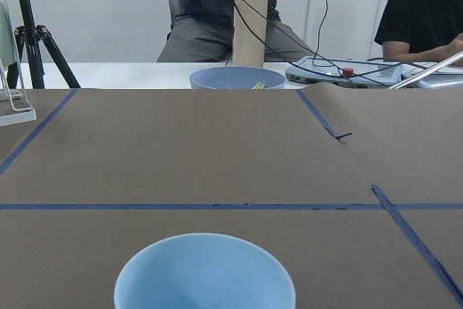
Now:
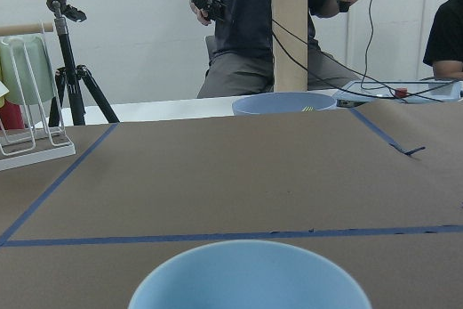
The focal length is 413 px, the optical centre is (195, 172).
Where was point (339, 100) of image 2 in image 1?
[292, 75]
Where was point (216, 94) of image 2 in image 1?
[176, 59]
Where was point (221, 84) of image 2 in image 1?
[182, 49]
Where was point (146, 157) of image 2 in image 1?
[105, 127]
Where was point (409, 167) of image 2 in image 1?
[336, 151]
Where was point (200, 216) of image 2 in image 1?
[153, 188]
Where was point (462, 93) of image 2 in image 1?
[402, 77]
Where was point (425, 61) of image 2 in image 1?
[376, 41]
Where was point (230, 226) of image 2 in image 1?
[179, 198]
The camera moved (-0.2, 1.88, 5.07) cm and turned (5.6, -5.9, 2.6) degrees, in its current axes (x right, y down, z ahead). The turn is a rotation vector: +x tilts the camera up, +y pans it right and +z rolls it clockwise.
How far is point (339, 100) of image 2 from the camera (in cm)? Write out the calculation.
Same point in image 1: (292, 75)
Lens distortion: small
With the camera's turn undone = (292, 75) rotated by (-5.6, 5.9, -2.6) degrees = (332, 109)
Disparity in y = 109 − 100 = 9 px, too small to triangulate
Depth ≈ 110.6 cm
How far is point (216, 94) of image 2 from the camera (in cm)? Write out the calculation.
Same point in image 1: (176, 59)
Lens distortion: small
With the camera's turn undone = (176, 59) rotated by (-5.6, 5.9, -2.6) degrees = (214, 101)
Disparity in y = 101 − 94 = 7 px, too small to triangulate
Depth ≈ 147.4 cm
